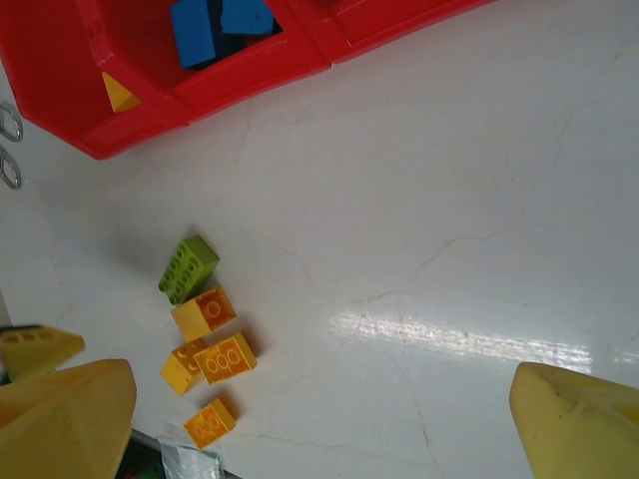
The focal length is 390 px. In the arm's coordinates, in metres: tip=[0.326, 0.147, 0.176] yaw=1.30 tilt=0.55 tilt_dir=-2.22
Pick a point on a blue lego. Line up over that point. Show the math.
Blue lego: at (203, 44)
Spot straight below the gripper: (459, 232)
Error right in the picture ≈ -0.158 m
Error up in the picture ≈ 0.110 m
Picture right, in the arm's axes = (cos(yaw), sin(yaw)) = (cos(1.30), sin(1.30)) = (0.267, 0.964)
Picture up, in the arm's axes = (-sin(yaw), cos(yaw)) = (-0.964, 0.267)
Move = error right * picture right + error up * picture up = -0.158 * (0.267, 0.964) + 0.110 * (-0.964, 0.267) = (-0.148, -0.123) m
Goal = tip + move = (0.326, 0.147) + (-0.148, -0.123) = (0.178, 0.024) m
Distance to move = sqrt((-0.148)^2 + (-0.123)^2) = 0.192 m
Lined up before moving (within 0.02 m)? 0.192 >= 0.02, so no
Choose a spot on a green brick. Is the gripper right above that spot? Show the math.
Green brick: at (194, 261)
Spot straight below the gripper: (459, 232)
Error right in the picture ≈ -0.203 m
Error up in the picture ≈ -0.047 m
Picture right, in the arm's axes = (cos(yaw), sin(yaw)) = (cos(1.30), sin(1.30)) = (0.267, 0.964)
Picture up, in the arm's axes = (-sin(yaw), cos(yaw)) = (-0.964, 0.267)
Move = error right * picture right + error up * picture up = -0.203 * (0.267, 0.964) + (-0.047) * (-0.964, 0.267) = (-0.009, -0.208) m
Goal = tip + move = (0.326, 0.147) + (-0.009, -0.208) = (0.317, -0.061) m
Distance to move = sqrt((-0.009)^2 + (-0.208)^2) = 0.208 m
Lined up (within 0.02 m)? 0.208 >= 0.02, so no
